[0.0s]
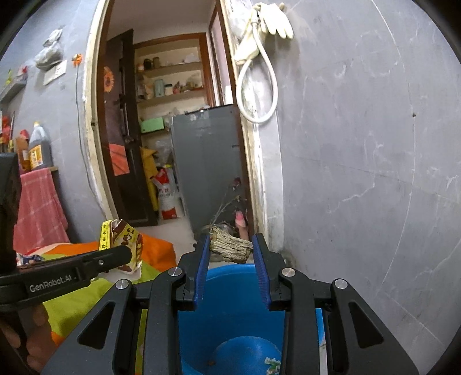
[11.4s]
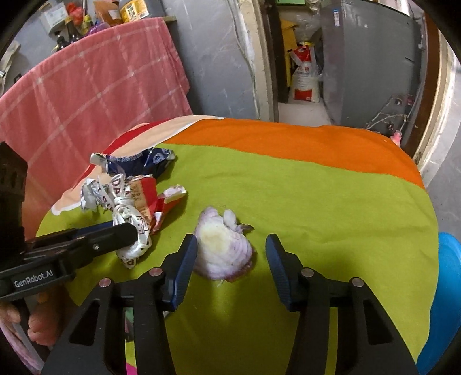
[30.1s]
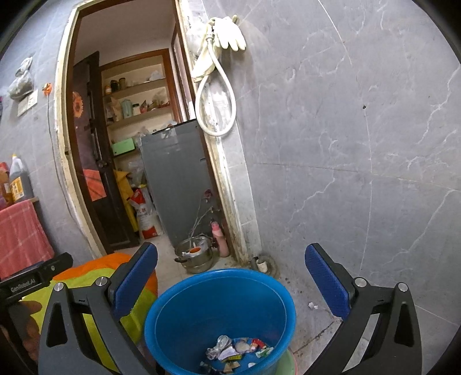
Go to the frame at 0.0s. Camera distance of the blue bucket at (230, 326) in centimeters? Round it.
That's 38 cm.
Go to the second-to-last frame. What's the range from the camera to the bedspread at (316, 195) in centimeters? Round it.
Somewhere near 13 cm.
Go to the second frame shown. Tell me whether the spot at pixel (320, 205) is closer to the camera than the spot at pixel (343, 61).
Yes
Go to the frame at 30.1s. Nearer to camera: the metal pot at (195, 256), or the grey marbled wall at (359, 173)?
The grey marbled wall sits closer.
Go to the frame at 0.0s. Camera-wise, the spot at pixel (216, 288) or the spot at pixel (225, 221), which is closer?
The spot at pixel (216, 288) is in front.
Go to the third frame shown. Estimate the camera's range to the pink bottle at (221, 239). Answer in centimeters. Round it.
I'd say 105 cm.
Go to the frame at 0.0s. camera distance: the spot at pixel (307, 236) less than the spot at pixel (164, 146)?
Yes
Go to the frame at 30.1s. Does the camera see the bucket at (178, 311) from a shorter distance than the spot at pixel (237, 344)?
Yes
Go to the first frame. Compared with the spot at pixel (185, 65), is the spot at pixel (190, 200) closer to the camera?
Yes
